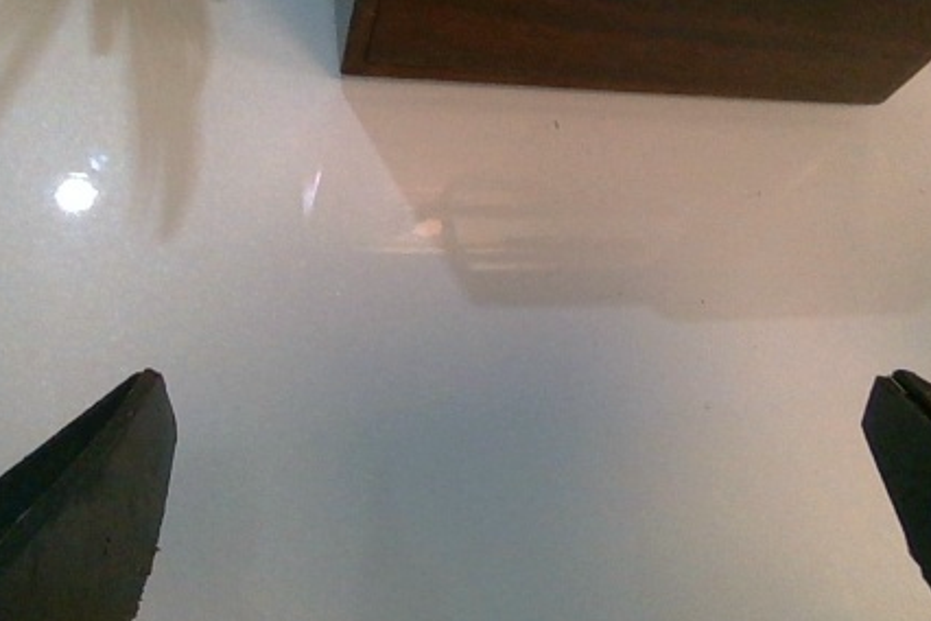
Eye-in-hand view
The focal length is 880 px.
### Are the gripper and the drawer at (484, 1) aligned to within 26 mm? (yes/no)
no

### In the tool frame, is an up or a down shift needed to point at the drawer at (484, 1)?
down

